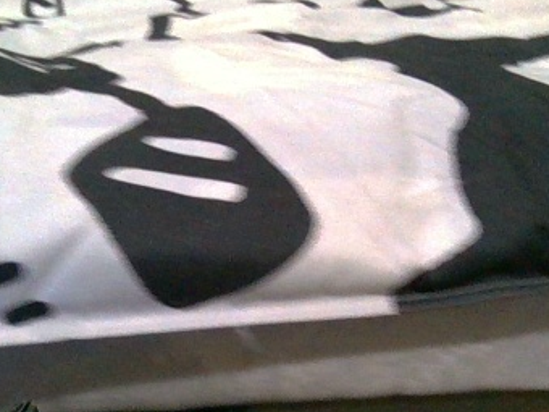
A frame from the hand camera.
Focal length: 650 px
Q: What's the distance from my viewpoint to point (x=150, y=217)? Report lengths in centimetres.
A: 19.7 cm.
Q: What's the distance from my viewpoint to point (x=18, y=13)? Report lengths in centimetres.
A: 47.1 cm.
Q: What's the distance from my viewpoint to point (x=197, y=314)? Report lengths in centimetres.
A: 19.7 cm.
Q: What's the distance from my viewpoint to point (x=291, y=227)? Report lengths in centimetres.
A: 20.1 cm.
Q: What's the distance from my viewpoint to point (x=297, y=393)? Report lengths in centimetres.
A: 22.2 cm.
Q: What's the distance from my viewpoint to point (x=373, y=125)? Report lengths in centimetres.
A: 24.1 cm.
